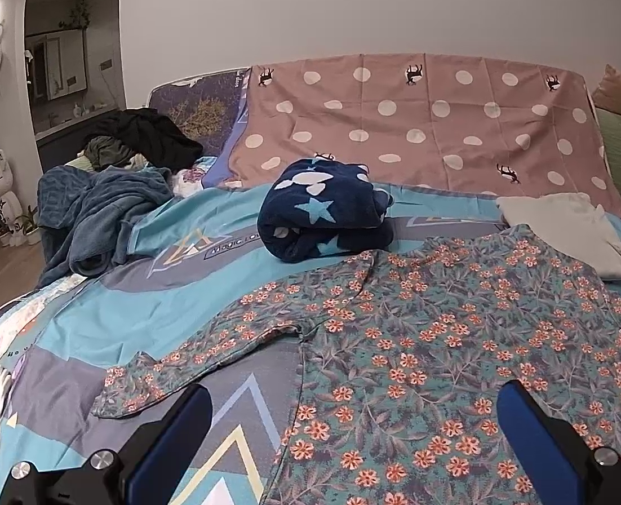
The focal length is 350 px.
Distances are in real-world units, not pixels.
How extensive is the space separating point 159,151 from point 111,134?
23.7 cm

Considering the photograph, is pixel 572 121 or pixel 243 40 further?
pixel 243 40

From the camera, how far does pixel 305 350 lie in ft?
1.215

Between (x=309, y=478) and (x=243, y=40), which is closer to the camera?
(x=309, y=478)

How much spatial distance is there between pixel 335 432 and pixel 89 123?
351.8 cm

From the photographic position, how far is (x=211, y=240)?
0.790 m

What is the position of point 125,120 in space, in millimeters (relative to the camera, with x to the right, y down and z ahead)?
(-735, -527, 1150)

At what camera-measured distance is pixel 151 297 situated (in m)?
0.665

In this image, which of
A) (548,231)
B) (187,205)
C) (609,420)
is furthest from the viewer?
(187,205)

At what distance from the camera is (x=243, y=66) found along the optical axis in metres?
1.419

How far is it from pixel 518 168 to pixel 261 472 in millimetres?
1149

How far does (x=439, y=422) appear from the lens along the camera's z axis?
0.266 metres

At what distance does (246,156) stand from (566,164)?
1168 mm

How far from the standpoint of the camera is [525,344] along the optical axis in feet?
1.108

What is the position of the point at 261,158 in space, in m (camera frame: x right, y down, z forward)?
(-0.175, -0.330, 1.172)

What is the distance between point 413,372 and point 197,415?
0.281m

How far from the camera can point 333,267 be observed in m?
0.504

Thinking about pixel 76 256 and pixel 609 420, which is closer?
pixel 609 420

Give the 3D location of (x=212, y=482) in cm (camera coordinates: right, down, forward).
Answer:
(-9.2, 19.4, 24.2)

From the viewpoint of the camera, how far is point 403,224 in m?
0.632

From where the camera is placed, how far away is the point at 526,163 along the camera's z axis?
99.8 centimetres

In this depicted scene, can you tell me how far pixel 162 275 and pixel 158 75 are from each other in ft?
4.541

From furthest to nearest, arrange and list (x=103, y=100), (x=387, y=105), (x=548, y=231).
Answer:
(x=103, y=100) > (x=387, y=105) > (x=548, y=231)
